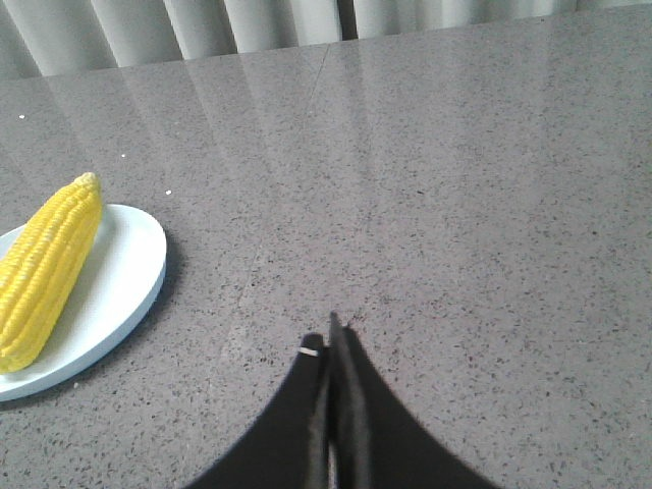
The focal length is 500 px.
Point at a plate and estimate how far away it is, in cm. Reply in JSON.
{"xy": [116, 289], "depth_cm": 37.0}
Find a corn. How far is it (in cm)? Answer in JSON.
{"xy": [42, 265], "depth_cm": 34.3}
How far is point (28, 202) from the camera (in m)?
0.501
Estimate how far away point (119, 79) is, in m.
0.729
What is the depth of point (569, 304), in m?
0.297
